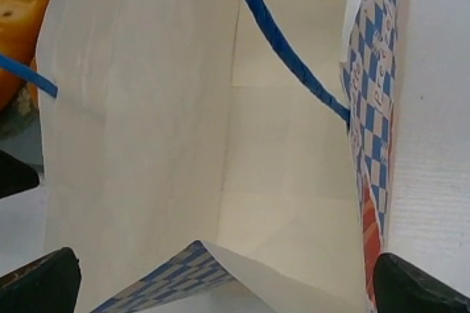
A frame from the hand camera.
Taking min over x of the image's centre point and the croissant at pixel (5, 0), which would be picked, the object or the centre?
the object
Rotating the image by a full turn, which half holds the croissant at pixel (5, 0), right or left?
left
